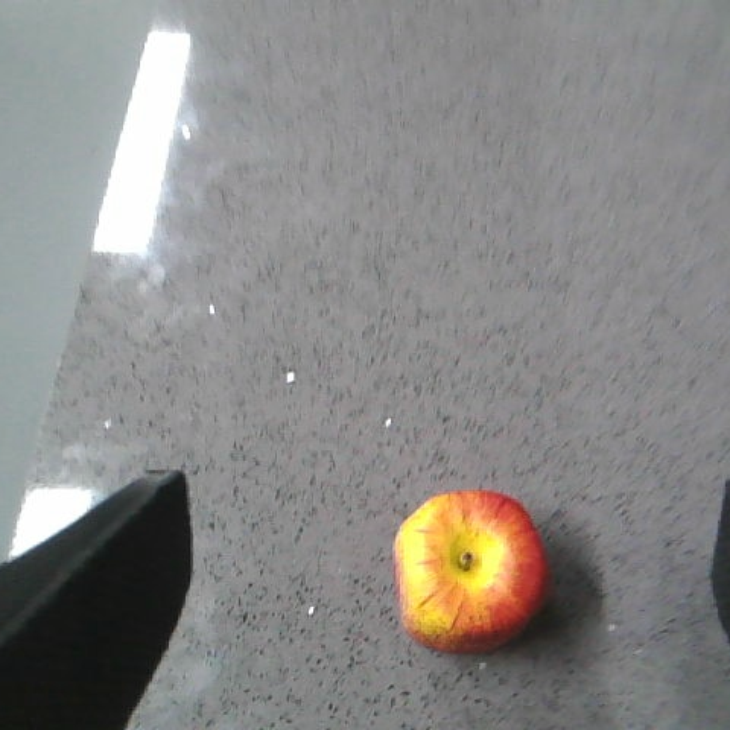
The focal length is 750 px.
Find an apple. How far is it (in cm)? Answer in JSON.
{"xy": [470, 558], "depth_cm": 31.7}
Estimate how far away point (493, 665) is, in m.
0.352
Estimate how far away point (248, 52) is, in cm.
55.7
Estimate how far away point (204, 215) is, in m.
0.480
